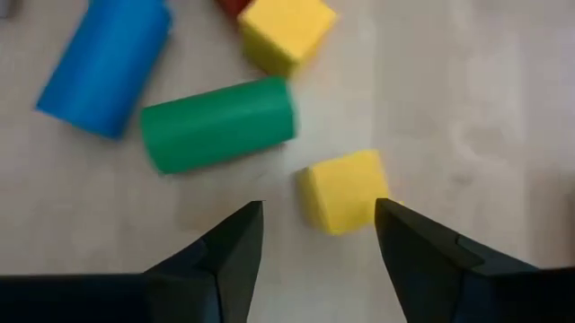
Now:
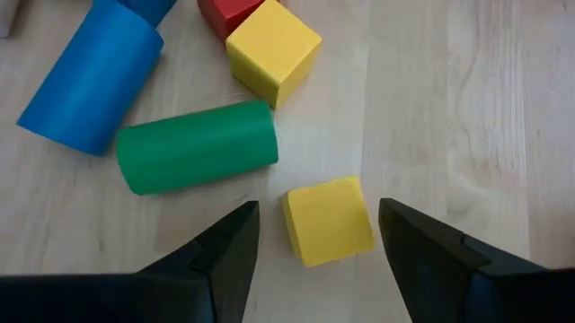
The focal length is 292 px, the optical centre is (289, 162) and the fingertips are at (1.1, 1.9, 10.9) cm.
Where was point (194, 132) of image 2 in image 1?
[215, 110]
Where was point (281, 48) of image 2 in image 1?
[297, 23]
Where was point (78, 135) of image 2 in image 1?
[96, 118]
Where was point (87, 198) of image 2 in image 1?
[108, 180]
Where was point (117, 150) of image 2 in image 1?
[140, 130]
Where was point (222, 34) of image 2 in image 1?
[232, 10]
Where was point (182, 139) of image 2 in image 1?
[204, 117]
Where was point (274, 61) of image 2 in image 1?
[291, 37]
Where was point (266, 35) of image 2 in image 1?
[281, 11]
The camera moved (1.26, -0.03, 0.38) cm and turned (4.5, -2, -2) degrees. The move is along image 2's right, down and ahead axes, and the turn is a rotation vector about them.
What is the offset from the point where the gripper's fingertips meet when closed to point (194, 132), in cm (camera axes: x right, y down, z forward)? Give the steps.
Match in image 1: (215, 110)
Lens distortion: small
With the camera's turn undone = (215, 110) rotated by (-4.5, 2, 2) degrees = (228, 131)
Disparity in x = 228 - 194 = 34 px
Pixels from centre = 228 - 289 = -61 px
Depth = (focal length * move right - pixels from centre * move ahead) / disparity = (292 * 1.26 - (-61) * 0.38) / 34 = (367.92 - (-23.18)) / 34 = 391.1 / 34 = 11.5 cm
Right of the camera = (x - centre x) * depth / focal length = (194 - 289) * 11.5 / 292 = -3.7 cm
Down from the camera = (y - centre y) * depth / focal length = (132 - 162) * 11.5 / 292 = -1.2 cm
Offset = (right, down, depth) - fingertips = (-3.7, -1.2, 11.5) - (1.1, 1.9, 10.9) = (-4.8, -3.1, 0.6) cm
Between the fingers? no
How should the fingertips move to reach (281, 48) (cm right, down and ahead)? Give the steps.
Match in image 1: (297, 23)
Lens distortion: small
With the camera's turn undone = (297, 23) rotated by (-4.5, 2, 2) degrees = (311, 50)
Disparity in x = 311 - 281 = 30 px
Pixels from centre = 311 - 289 = 22 px
Depth = (focal length * move right - pixels from centre * move ahead) / disparity = (292 * 1.26 - 22 * 0.38) / 30 = (367.92 - 8.36) / 30 = 359.56 / 30 = 12.0 cm
Right of the camera = (x - centre x) * depth / focal length = (281 - 289) * 12.0 / 292 = -0.3 cm
Down from the camera = (y - centre y) * depth / focal length = (48 - 162) * 12.0 / 292 = -4.7 cm
Offset = (right, down, depth) - fingertips = (-0.3, -4.7, 12.0) - (1.1, 1.9, 10.9) = (-1.4, -6.6, 1.1) cm
Between the fingers? no
